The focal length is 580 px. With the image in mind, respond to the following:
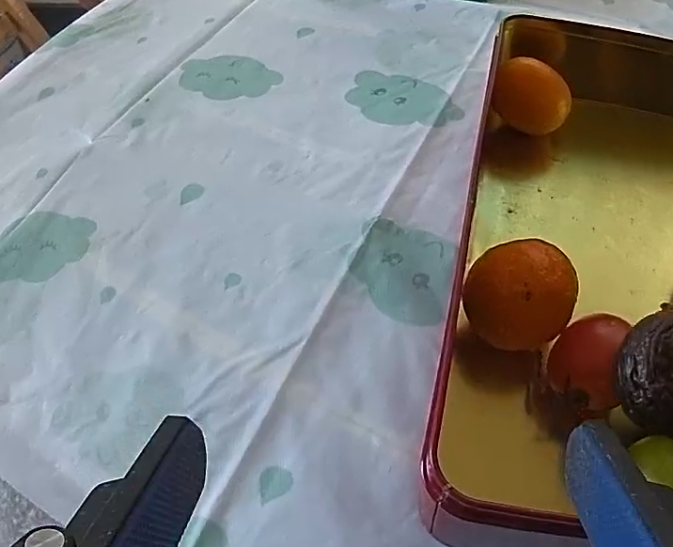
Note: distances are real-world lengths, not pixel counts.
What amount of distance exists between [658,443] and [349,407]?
101mm

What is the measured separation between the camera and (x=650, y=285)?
0.210 meters

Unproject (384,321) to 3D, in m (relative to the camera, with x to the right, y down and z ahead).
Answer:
(0.018, 0.018, 0.213)

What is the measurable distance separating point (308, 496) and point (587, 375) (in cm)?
9.7

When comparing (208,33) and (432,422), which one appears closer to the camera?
(432,422)

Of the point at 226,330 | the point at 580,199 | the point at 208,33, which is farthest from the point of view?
the point at 208,33

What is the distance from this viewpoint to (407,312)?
0.214 metres

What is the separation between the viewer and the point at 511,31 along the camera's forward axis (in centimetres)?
25.4

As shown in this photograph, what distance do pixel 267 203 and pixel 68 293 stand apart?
9.8 centimetres

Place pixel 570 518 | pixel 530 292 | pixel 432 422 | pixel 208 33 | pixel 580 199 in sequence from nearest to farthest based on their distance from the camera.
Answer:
pixel 570 518 → pixel 432 422 → pixel 530 292 → pixel 580 199 → pixel 208 33

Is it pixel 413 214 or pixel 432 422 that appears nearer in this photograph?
pixel 432 422

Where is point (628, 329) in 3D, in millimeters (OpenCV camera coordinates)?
(94, 18, 170)

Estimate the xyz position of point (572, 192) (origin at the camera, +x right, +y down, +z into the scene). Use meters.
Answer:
(0.105, -0.037, 0.242)

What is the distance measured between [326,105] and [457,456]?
194 mm

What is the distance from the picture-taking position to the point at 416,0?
14.25 inches

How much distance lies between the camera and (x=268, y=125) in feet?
0.951

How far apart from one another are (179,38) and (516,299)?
29.8cm

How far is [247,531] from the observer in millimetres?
171

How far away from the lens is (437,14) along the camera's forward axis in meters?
0.347

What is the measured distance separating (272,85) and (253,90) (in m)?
0.011

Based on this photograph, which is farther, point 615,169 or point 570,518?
point 615,169

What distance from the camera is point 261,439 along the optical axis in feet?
0.623

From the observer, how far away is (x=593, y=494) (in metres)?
0.094
